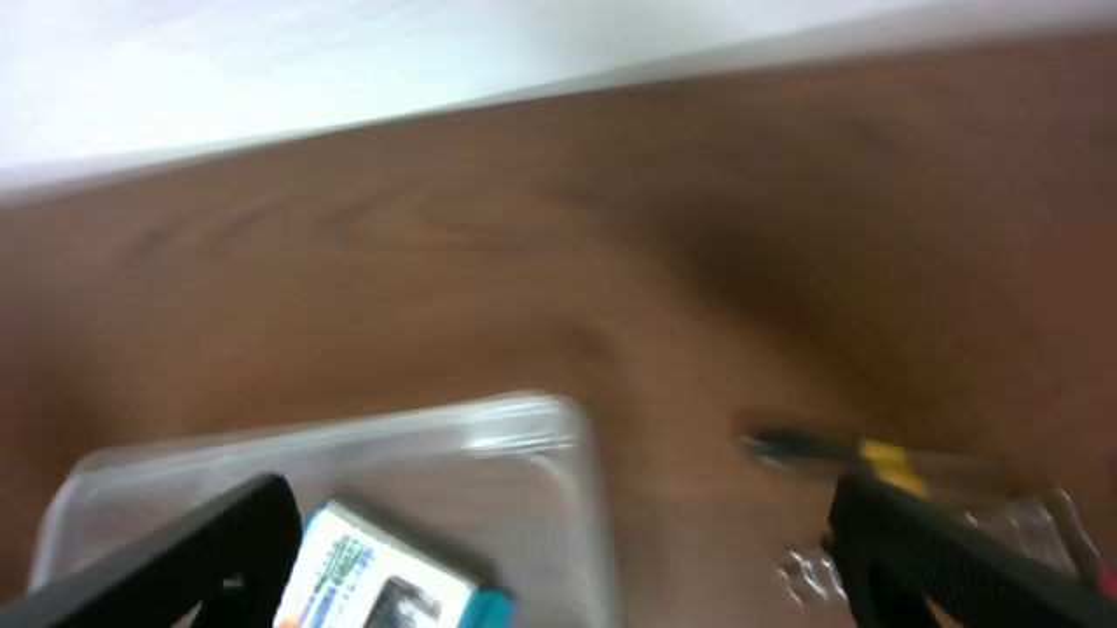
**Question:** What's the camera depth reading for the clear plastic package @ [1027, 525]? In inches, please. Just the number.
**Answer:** 12.8

